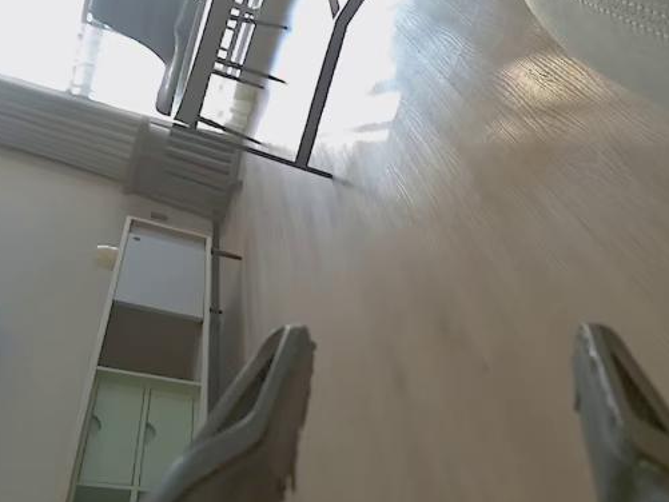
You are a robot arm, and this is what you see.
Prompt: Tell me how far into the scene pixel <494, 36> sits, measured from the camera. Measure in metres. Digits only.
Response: 1.19

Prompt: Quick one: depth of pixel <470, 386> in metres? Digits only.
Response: 1.01

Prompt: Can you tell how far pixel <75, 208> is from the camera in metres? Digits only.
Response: 3.94

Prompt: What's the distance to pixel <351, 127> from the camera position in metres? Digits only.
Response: 1.98

